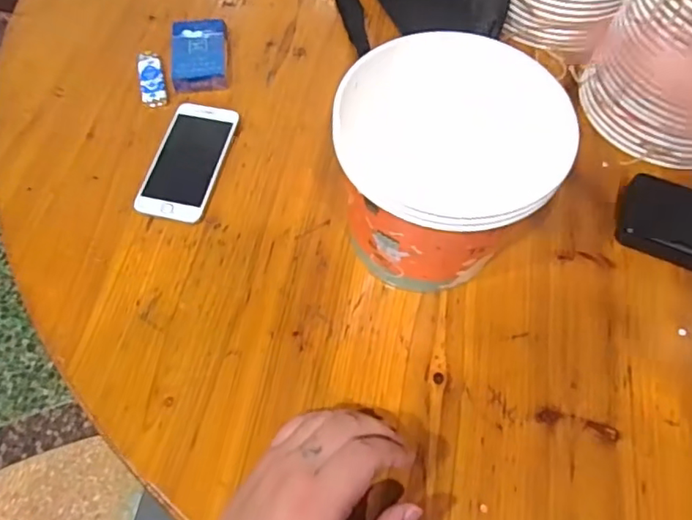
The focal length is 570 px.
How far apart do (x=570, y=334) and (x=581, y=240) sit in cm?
9.1

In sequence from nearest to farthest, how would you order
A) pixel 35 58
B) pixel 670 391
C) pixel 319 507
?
pixel 319 507
pixel 670 391
pixel 35 58

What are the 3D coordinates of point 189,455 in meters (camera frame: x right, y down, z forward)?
(-0.117, 0.144, 0.424)

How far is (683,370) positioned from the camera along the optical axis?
0.47 meters

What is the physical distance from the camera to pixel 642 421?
1.491ft

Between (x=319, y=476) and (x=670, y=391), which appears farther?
(x=670, y=391)

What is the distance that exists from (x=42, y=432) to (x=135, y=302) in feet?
2.85

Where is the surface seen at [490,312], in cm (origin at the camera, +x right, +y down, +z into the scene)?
(12.1, 4.3, 49.0)

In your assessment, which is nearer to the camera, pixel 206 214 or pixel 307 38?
pixel 206 214

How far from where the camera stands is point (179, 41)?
0.59m

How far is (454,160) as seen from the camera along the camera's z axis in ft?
1.28

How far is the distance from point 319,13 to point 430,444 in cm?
48.2

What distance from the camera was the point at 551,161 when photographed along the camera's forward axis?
1.255 ft

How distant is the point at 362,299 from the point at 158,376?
0.18 meters

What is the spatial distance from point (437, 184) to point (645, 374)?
0.791ft

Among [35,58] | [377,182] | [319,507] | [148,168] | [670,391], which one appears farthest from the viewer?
[35,58]

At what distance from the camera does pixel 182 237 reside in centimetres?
50.6

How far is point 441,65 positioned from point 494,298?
201 mm

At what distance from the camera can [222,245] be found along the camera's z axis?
0.51 metres

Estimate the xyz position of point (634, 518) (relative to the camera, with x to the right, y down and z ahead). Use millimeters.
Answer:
(202, 180, 423)

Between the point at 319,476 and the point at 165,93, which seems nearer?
the point at 319,476

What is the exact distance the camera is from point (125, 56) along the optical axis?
1.981 ft

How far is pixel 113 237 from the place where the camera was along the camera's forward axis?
0.50 metres
